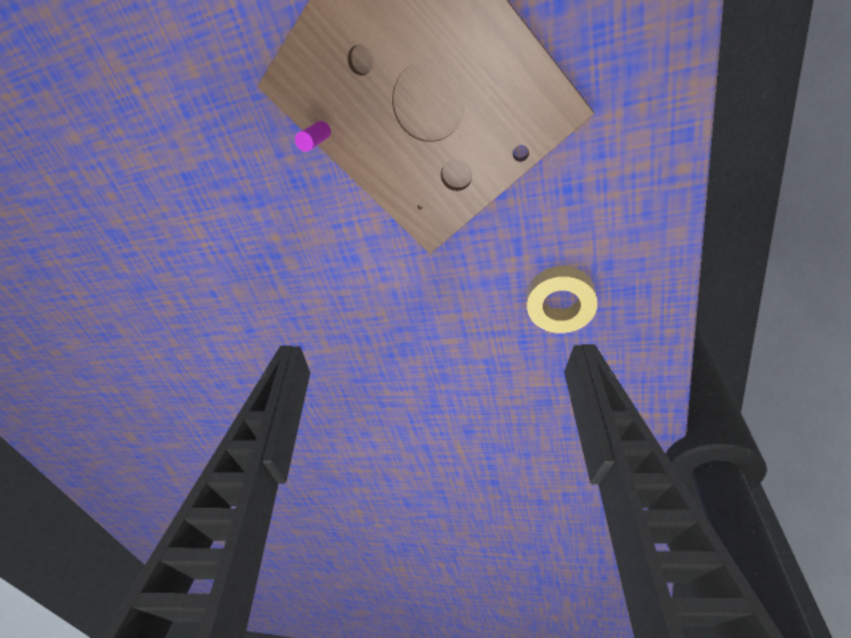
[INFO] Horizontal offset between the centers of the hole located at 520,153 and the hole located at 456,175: 5 centimetres
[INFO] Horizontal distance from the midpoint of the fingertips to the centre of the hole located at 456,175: 4 centimetres
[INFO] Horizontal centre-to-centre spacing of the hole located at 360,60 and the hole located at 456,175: 10 centimetres
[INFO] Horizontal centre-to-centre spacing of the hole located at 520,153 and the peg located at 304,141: 15 centimetres
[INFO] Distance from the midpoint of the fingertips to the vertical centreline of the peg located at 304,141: 13 centimetres
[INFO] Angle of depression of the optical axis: 53 degrees
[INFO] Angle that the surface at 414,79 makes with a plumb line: 90 degrees
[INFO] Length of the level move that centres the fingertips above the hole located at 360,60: 11 centimetres
